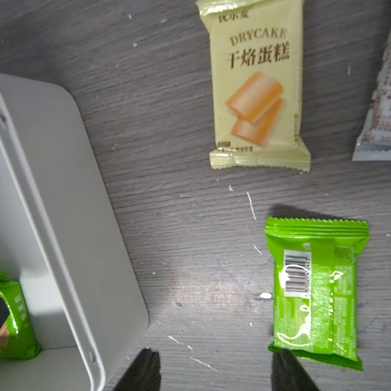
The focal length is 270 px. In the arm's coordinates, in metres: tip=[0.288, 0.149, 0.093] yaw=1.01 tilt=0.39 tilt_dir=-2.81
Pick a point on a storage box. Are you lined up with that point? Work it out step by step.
Storage box: pixel (47, 196)
Where the gripper would land: (266, 261)
Error right in the picture ≈ -0.101 m
Error up in the picture ≈ 0.044 m
Picture right, in the arm's axes = (cos(yaw), sin(yaw)) = (cos(1.01), sin(1.01)) = (0.532, 0.847)
Picture up, in the arm's axes = (-sin(yaw), cos(yaw)) = (-0.847, 0.532)
Move = error right × picture right + error up × picture up = -0.101 × (0.532, 0.847) + 0.044 × (-0.847, 0.532) = (-0.091, -0.062) m
New position = tip + move = (0.288, 0.149) + (-0.091, -0.062) = (0.197, 0.087) m
Length of the move = √((-0.091)² + (-0.062)²) = 0.110 m
Lined up (within 0.02 m)? 0.110 ≥ 0.02, so no
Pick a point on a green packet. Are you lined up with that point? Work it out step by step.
Green packet: pixel (315, 294)
Where the gripper would land: (266, 261)
Error right in the picture ≈ 0.031 m
Error up in the picture ≈ -0.009 m
Picture right, in the arm's axes = (cos(yaw), sin(yaw)) = (cos(1.01), sin(1.01)) = (0.532, 0.847)
Picture up, in the arm's axes = (-sin(yaw), cos(yaw)) = (-0.847, 0.532)
Move = error right × picture right + error up × picture up = 0.031 × (0.532, 0.847) + (-0.009) × (-0.847, 0.532) = (0.024, 0.021) m
New position = tip + move = (0.288, 0.149) + (0.024, 0.021) = (0.312, 0.170) m
Length of the move = √(0.024² + 0.021²) = 0.032 m
Lined up (within 0.02 m)? 0.032 ≥ 0.02, so no
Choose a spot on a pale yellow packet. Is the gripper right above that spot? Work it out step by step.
Pale yellow packet: pixel (259, 75)
Where the gripper would land: (266, 261)
Error right in the picture ≈ -0.004 m
Error up in the picture ≈ 0.099 m
Picture right, in the arm's axes = (cos(yaw), sin(yaw)) = (cos(1.01), sin(1.01)) = (0.532, 0.847)
Picture up, in the arm's axes = (-sin(yaw), cos(yaw)) = (-0.847, 0.532)
Move = error right × picture right + error up × picture up = -0.004 × (0.532, 0.847) + 0.099 × (-0.847, 0.532) = (-0.086, 0.049) m
New position = tip + move = (0.288, 0.149) + (-0.086, 0.049) = (0.202, 0.198) m
Length of the move = √((-0.086)² + 0.049²) = 0.099 m
Lined up (within 0.02 m)? 0.099 ≥ 0.02, so no
